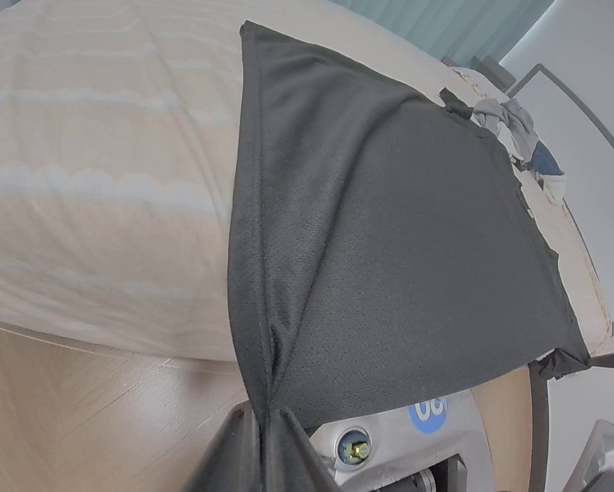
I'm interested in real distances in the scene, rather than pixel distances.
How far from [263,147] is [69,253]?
0.15 m

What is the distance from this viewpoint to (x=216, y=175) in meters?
0.14

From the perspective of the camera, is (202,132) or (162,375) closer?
(202,132)

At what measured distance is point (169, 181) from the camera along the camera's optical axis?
0.13 metres

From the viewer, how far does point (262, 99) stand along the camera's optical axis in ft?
0.65

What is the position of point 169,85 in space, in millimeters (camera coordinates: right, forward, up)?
(-101, 161, 130)

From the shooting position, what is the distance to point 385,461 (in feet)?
0.83

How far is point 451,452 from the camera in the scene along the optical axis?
0.30m

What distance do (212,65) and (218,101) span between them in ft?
0.22

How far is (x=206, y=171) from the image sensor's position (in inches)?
5.55

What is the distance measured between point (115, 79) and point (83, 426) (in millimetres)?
544

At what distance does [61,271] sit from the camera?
0.411 ft

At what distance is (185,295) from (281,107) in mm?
172

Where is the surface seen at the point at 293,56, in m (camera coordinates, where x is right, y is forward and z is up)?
(-0.007, 0.260, 0.221)

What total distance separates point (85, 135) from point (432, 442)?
1.687ft

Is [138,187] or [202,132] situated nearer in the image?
[138,187]

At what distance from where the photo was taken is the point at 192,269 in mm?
146

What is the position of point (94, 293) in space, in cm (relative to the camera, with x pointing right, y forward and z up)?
(-16.4, 15.0, -3.3)

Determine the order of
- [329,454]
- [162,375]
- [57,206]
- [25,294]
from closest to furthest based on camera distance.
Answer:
[57,206], [25,294], [329,454], [162,375]

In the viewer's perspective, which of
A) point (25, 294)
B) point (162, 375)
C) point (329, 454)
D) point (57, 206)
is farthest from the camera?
point (162, 375)

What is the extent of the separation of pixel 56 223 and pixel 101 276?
49 mm

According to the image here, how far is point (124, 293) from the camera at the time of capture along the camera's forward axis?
155mm

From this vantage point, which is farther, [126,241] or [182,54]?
[182,54]
